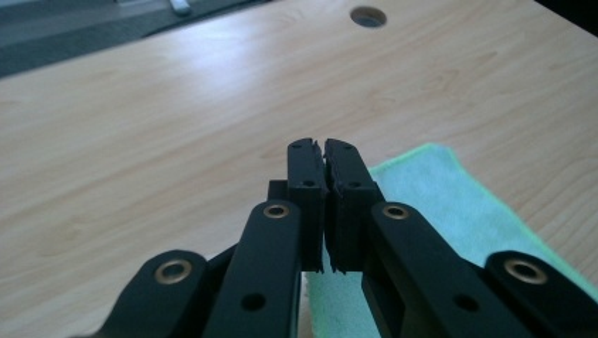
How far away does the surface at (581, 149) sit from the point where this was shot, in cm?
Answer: The distance from the camera to the surface at (581, 149) is 30.5 centimeters.
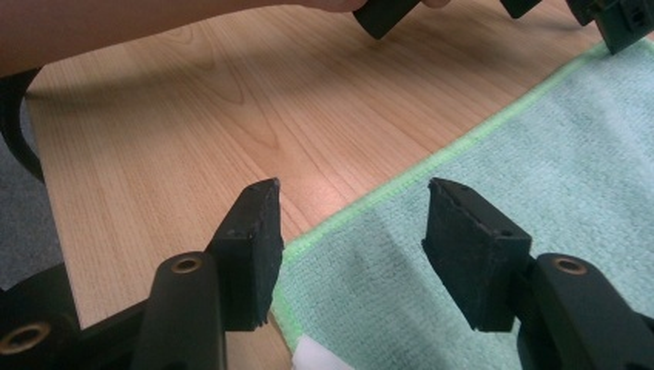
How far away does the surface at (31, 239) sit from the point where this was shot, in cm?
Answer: The distance from the camera to the surface at (31, 239) is 86.7 centimeters.
